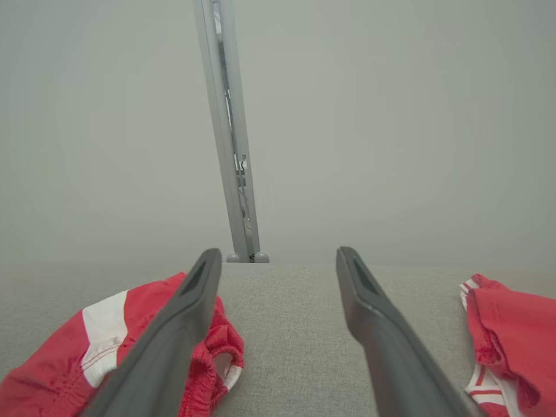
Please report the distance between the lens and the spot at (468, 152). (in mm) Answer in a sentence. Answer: From the lens, the spot at (468, 152) is about 600 mm away.
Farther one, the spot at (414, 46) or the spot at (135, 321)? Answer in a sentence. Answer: Of the two, the spot at (414, 46) and the spot at (135, 321), the farther is the spot at (414, 46).
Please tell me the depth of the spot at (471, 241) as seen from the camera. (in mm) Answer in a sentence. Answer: The camera is separated from the spot at (471, 241) by 651 mm.
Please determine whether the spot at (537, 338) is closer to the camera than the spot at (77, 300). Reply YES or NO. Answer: YES
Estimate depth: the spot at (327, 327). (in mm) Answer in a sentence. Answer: The distance from the camera to the spot at (327, 327) comes out to 294 mm.
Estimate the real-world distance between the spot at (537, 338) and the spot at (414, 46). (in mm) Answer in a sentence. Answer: The spot at (414, 46) lies at a distance from the spot at (537, 338) of about 540 mm.
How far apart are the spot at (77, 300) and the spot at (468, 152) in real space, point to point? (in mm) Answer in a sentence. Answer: As the crow flies, the spot at (77, 300) to the spot at (468, 152) is 751 mm.
